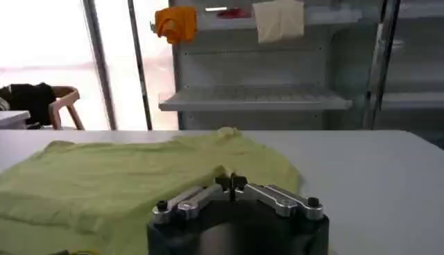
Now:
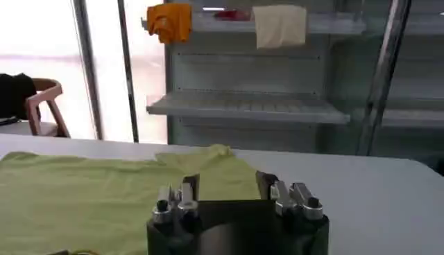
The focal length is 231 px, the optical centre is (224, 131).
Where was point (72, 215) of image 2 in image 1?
[110, 181]
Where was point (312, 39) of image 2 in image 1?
[311, 31]
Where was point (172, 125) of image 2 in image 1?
[183, 120]
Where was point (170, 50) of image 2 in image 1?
[177, 51]
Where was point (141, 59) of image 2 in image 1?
[150, 62]
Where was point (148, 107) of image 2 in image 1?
[160, 105]
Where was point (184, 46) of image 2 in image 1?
[190, 45]
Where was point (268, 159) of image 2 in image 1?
[271, 136]
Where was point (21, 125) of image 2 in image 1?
[45, 130]
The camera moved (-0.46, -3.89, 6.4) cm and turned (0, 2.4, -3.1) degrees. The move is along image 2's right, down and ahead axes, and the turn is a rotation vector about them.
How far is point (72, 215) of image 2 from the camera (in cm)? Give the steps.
Match in image 1: (110, 181)
Lens distortion: small
With the camera's turn undone = (110, 181) rotated by (0, -2.4, 3.1) degrees = (95, 175)
Parallax in y = 175 - 215 = -40 px
Pixels from centre = 175 - 131 = 44 px
Depth = (focal length · move down - pixels from centre · move ahead) / parallax = (231 · (-3.89) - 44 · 6.4) / (-40) = (-898.59 - 281.6) / (-40) = -1180.19 / (-40) = 29.5 cm
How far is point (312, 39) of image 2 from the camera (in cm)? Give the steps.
Match in image 1: (311, 31)
Lens distortion: small
With the camera's turn undone = (311, 31) rotated by (0, -2.4, 3.1) degrees = (305, 37)
Parallax in x = 305 - 312 = -7 px, too small to triangulate
Estimated depth ≈ 120.2 cm
